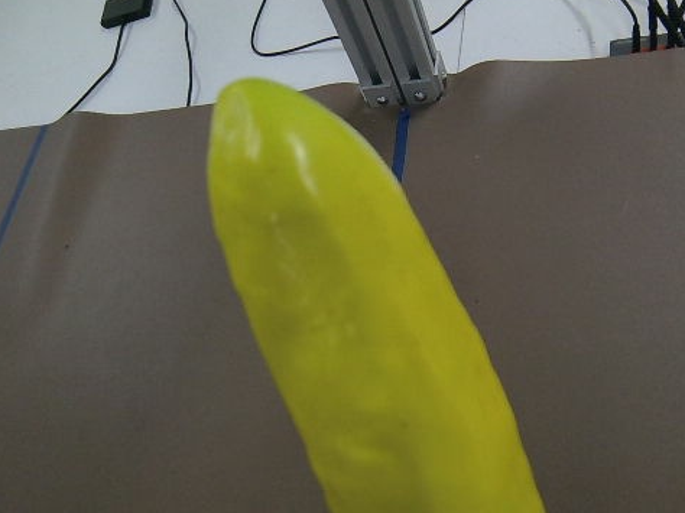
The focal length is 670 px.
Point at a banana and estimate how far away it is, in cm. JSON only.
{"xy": [370, 341], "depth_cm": 11.7}
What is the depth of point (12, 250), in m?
0.622
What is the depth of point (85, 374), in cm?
53.6
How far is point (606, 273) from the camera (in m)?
0.450
